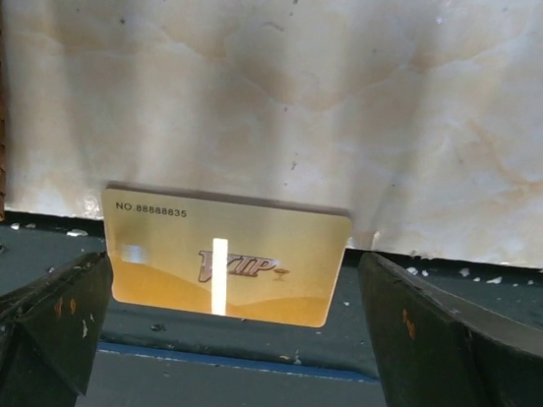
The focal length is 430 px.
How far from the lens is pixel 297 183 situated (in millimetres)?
139

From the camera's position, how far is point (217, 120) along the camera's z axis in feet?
0.418

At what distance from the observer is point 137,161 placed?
136 mm

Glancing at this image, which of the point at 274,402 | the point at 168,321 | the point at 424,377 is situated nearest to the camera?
the point at 424,377

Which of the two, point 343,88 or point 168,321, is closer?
point 343,88

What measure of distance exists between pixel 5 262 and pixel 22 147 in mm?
56

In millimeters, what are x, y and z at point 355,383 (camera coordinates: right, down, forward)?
(36, 78, 187)

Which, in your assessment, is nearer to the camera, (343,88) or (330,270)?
(343,88)

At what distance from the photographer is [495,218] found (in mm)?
143

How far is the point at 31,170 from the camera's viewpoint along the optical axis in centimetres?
14.0

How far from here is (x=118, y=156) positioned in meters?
0.136

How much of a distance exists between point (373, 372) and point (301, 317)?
0.148 ft

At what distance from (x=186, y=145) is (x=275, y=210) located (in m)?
0.037

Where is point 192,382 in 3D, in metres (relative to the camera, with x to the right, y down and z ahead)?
(-0.036, 0.082, 0.192)

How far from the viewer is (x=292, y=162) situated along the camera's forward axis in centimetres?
13.5

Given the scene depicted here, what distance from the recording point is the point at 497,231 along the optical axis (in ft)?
0.479

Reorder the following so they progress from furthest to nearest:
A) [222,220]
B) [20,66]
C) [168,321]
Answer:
1. [168,321]
2. [222,220]
3. [20,66]

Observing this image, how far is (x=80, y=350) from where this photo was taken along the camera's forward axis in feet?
0.384

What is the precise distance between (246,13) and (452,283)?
0.381ft

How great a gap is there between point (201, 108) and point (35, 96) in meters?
0.051

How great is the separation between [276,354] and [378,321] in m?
0.068

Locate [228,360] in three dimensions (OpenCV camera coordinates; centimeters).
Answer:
(-1.9, 6.9, 18.6)
